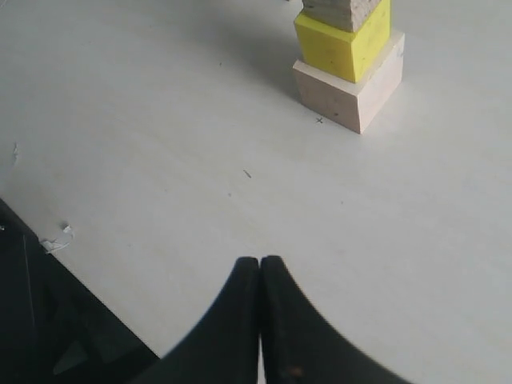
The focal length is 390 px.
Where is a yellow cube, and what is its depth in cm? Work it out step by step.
Position in the image: (344, 54)
Edge pixels: (302, 50), (388, 38)
Span in the image = sqrt((388 - 302)^2 + (50 - 38)^2) = 87 px
True span: about 8.2 cm
Depth = focal length * true span / span in the image = 390 * 8.2 / 87 = 36.8 cm
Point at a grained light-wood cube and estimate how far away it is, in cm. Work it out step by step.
Position in the image: (350, 104)
Edge pixels: (305, 104), (401, 74)
Span in the image = sqrt((401 - 305)^2 + (104 - 74)^2) = 101 px
True span: about 11.1 cm
Depth = focal length * true span / span in the image = 390 * 11.1 / 101 = 42.9 cm
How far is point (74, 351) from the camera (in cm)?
57.3
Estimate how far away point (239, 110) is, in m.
0.51
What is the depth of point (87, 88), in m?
0.60
